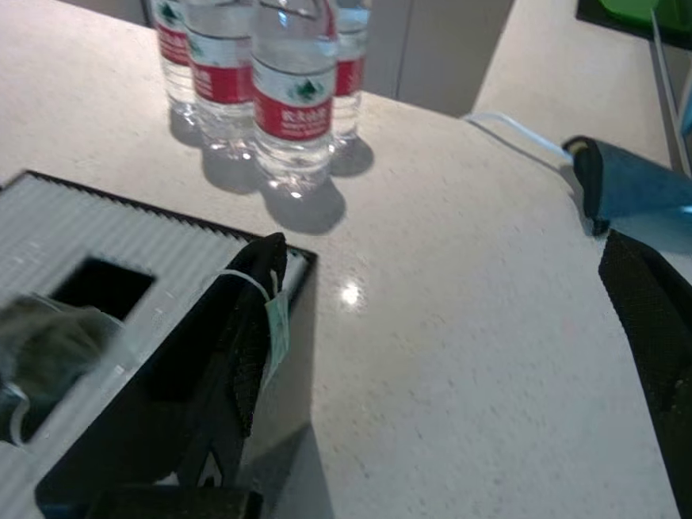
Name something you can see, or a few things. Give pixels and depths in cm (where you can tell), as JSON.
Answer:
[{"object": "tea bag", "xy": [45, 348], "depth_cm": 16.8}, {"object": "small tag", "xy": [276, 330]}]

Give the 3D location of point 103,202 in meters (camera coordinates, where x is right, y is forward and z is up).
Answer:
(-0.098, 0.222, 0.023)

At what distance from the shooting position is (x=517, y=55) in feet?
2.121

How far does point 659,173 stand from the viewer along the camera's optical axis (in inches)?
16.15

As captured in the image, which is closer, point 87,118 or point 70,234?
point 70,234

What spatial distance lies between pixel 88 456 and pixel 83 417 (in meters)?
0.105

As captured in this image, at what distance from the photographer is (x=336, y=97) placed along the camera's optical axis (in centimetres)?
42.8

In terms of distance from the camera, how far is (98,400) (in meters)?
0.167

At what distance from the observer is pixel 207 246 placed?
21.0 cm

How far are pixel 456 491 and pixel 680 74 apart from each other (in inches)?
23.64

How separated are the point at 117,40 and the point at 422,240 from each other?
42.3cm

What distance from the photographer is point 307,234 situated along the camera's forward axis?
1.388 feet

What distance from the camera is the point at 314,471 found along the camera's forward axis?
0.988 ft

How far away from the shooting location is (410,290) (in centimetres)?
39.2

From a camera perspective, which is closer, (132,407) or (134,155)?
(132,407)

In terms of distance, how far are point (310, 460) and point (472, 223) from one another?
0.802ft

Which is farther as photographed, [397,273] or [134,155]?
[134,155]

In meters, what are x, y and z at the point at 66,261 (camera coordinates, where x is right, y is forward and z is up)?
(-0.102, 0.201, -0.001)
